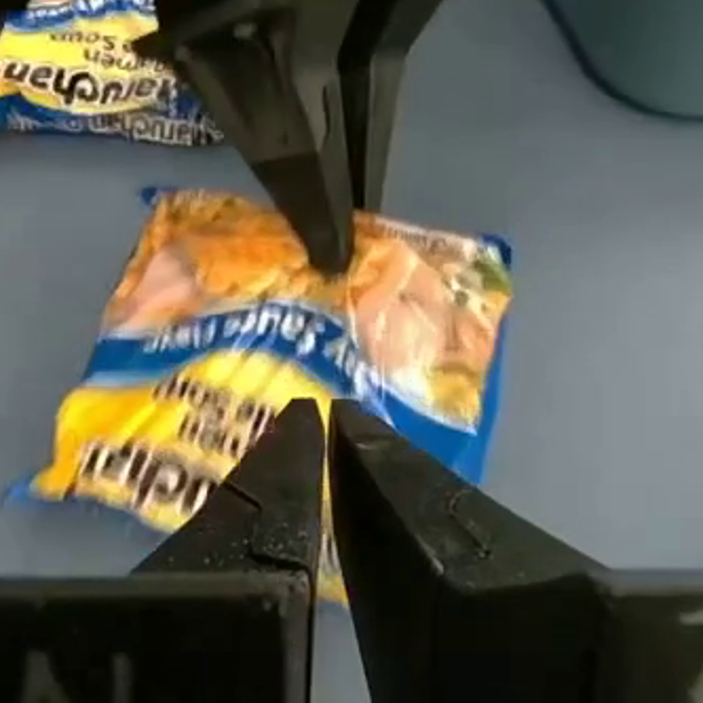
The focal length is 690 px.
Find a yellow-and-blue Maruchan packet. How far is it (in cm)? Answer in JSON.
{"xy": [239, 332], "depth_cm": 18.5}
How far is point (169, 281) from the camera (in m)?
0.200
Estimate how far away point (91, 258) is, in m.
0.256
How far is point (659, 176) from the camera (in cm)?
27.6
